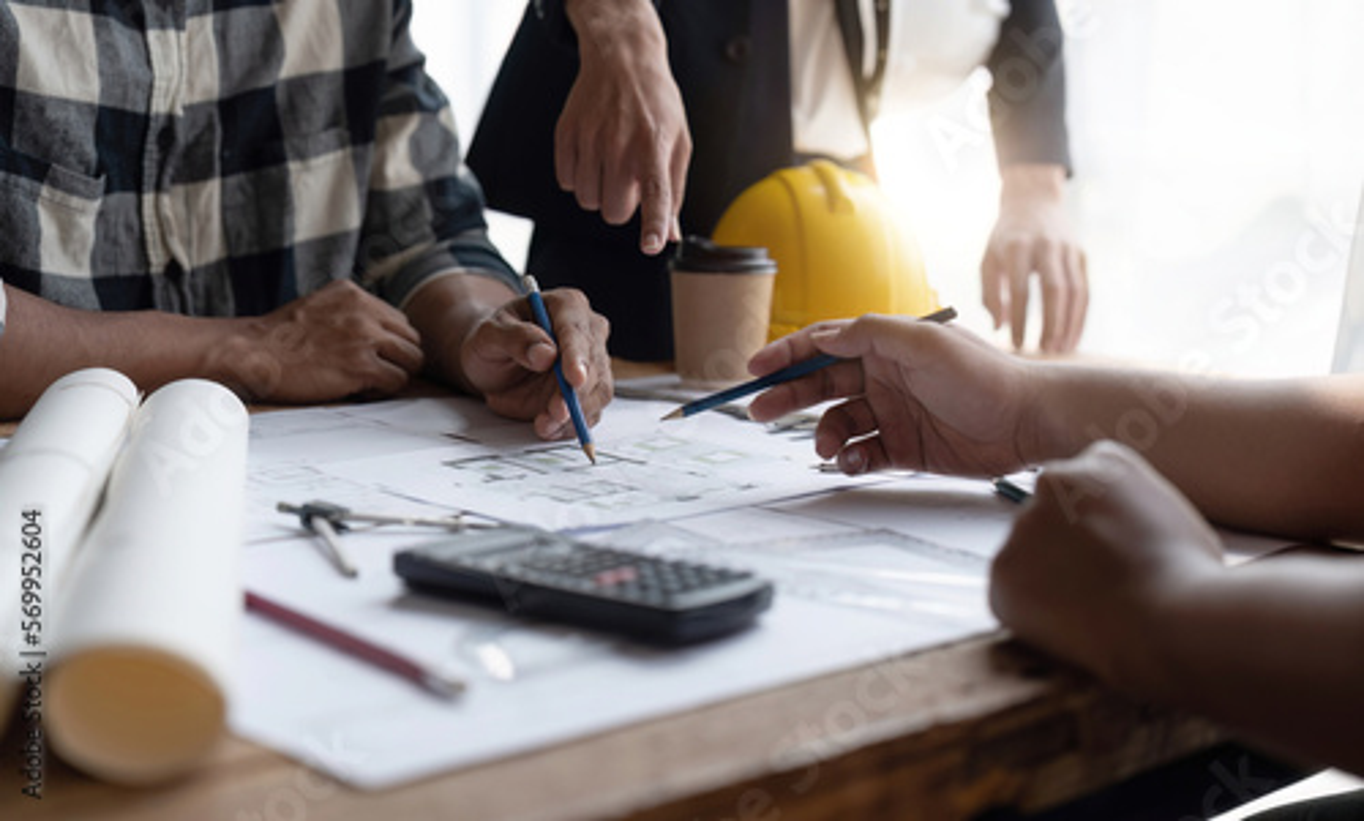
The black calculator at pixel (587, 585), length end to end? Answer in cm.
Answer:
14.8 cm.
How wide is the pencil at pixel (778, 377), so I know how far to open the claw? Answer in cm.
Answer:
0.7 cm.
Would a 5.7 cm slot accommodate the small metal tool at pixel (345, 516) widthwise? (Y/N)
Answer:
Y.
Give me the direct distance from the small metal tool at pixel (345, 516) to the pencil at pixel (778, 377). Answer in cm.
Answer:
31.9 cm.
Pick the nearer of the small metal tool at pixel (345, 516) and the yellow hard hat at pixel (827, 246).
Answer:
The small metal tool.
